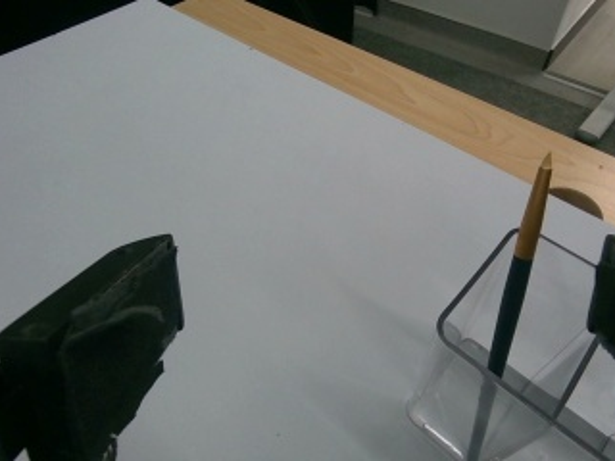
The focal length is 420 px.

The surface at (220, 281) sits 27.3cm from the camera.
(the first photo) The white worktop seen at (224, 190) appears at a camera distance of 32.3cm.
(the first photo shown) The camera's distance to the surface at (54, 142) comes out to 37.4cm.
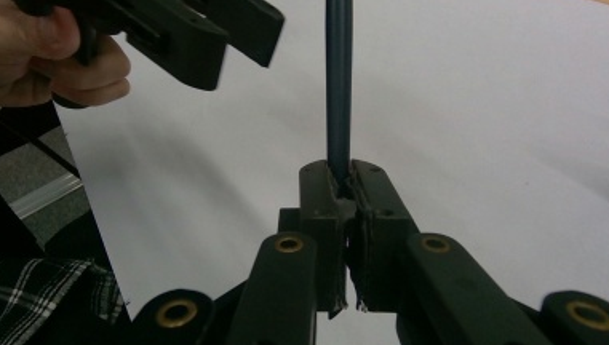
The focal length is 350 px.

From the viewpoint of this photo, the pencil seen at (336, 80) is 9.0cm away.
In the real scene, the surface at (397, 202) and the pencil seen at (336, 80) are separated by 3.5cm, point to point.
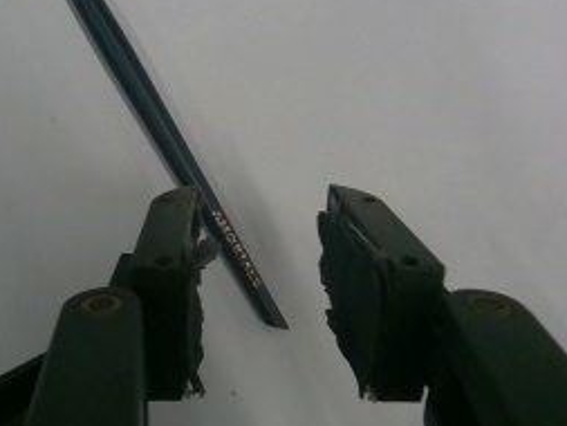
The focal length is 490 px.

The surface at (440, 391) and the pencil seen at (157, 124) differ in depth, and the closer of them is the surface at (440, 391).
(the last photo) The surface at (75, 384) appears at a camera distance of 5.3cm.
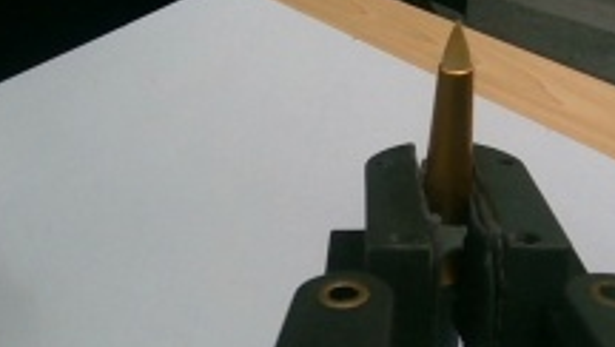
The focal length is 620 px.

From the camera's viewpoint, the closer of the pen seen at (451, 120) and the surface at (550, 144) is the pen seen at (451, 120).
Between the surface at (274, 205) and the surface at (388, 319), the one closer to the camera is the surface at (388, 319).
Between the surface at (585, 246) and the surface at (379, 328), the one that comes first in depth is the surface at (379, 328).
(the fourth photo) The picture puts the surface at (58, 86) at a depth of 55.3cm.
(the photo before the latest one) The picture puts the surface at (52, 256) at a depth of 12.3cm.
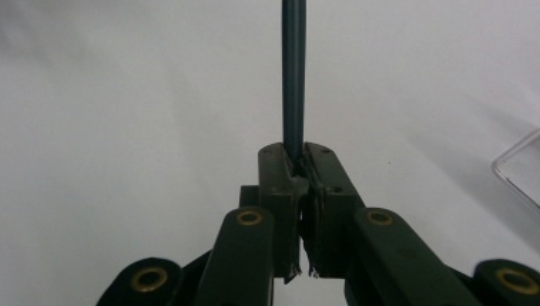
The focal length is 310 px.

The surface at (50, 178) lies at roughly 21.5cm from the camera.
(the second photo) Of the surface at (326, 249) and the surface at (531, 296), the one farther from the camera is the surface at (531, 296).
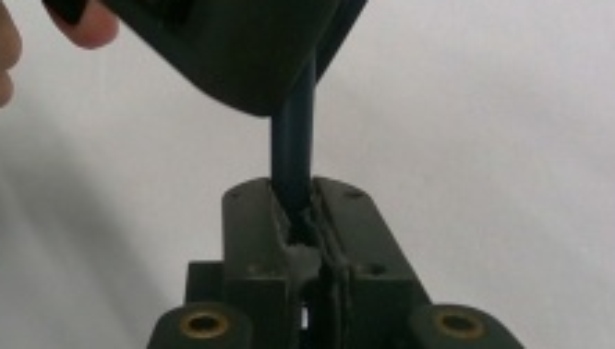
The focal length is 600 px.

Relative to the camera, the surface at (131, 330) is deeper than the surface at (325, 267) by 12.7cm.
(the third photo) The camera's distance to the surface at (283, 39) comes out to 14.0cm.
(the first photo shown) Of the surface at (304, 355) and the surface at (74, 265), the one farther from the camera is the surface at (74, 265).
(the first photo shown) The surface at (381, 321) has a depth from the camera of 24.5cm.
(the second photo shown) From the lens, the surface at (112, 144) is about 31.5cm away.
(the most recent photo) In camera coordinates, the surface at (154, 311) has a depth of 21.9cm.
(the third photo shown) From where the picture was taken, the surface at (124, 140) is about 12.8cm away.
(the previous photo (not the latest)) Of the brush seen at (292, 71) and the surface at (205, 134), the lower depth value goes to the brush seen at (292, 71).
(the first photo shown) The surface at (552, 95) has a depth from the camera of 135.7cm.
